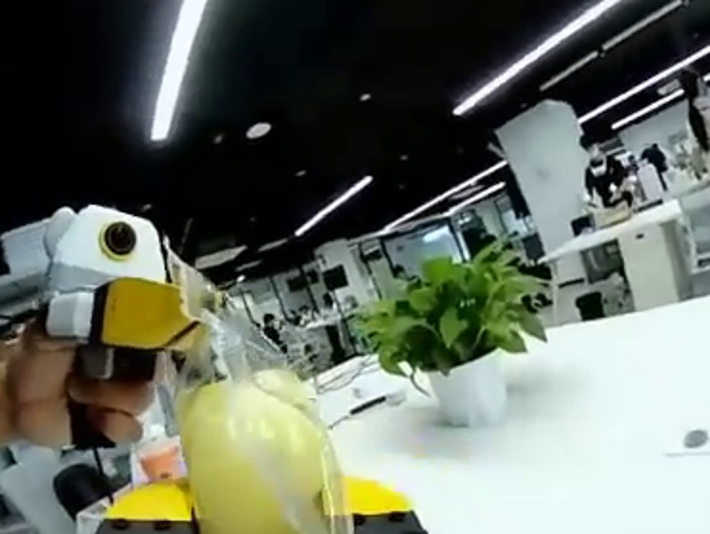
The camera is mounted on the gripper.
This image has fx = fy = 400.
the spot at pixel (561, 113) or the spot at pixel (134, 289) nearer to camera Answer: The spot at pixel (134, 289).
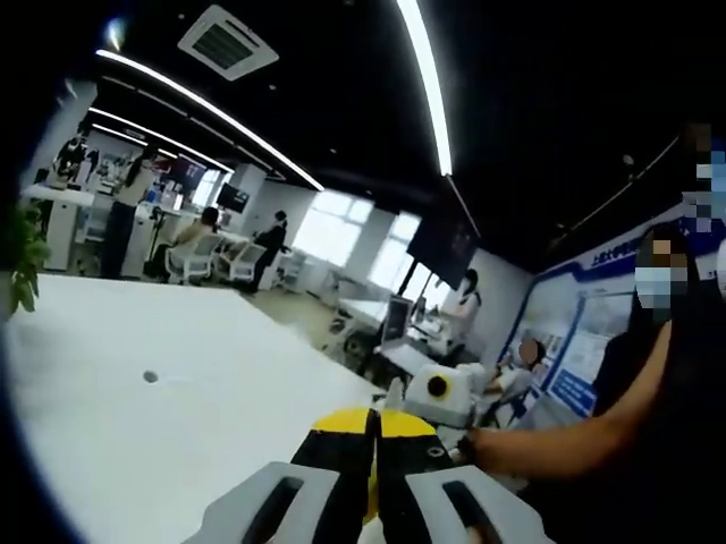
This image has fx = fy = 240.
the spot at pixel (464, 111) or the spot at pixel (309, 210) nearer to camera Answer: The spot at pixel (464, 111).
